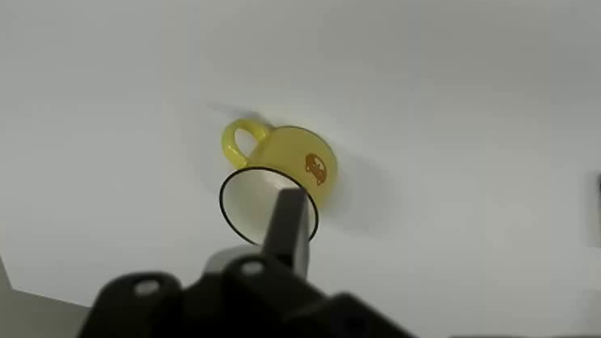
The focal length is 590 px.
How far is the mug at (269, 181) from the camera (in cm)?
57.4
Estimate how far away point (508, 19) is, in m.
0.49
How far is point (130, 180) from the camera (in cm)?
69.3
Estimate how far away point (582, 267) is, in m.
0.61
